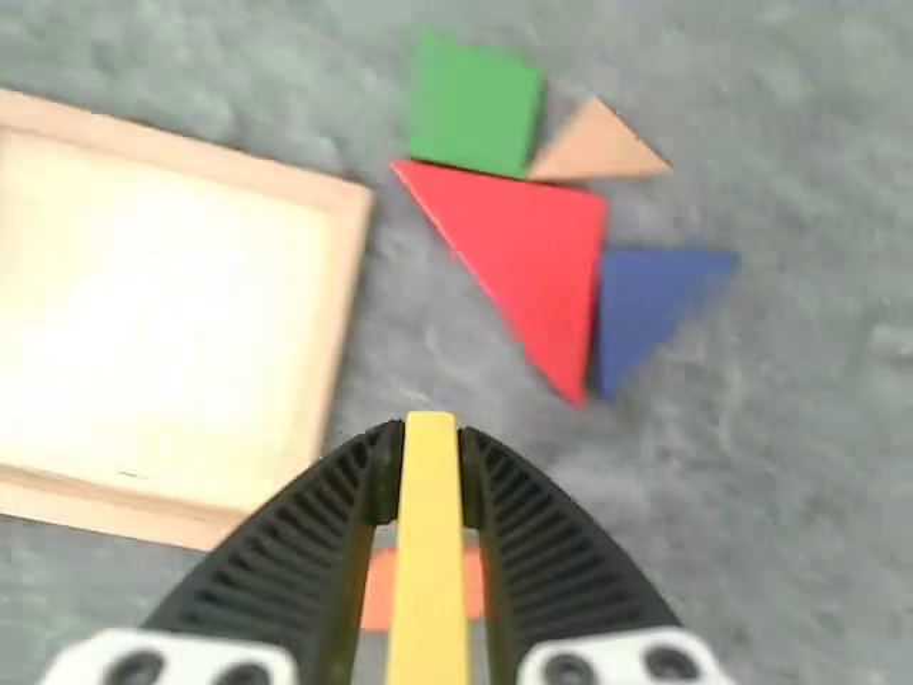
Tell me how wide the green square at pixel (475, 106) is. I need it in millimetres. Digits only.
40
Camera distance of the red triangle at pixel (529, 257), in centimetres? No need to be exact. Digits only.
21
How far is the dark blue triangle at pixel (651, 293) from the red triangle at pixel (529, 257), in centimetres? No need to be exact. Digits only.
4
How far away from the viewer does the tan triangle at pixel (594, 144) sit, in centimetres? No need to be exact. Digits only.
21
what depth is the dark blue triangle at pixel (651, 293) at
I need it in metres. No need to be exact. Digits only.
0.21
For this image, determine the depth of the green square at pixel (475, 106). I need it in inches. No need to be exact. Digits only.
8
